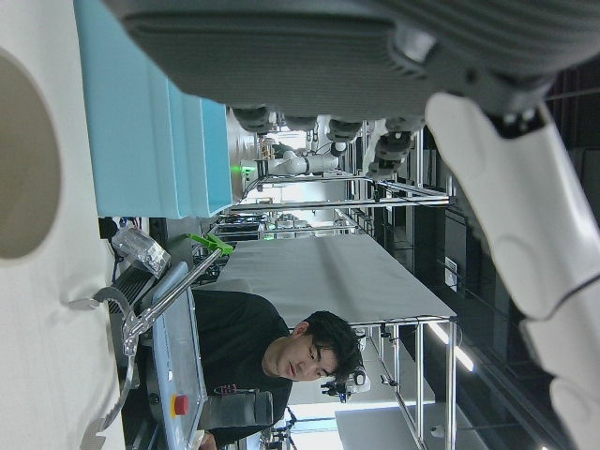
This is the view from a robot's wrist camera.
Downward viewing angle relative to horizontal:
0°
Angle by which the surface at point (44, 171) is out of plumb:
88°
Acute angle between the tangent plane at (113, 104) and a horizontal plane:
89°
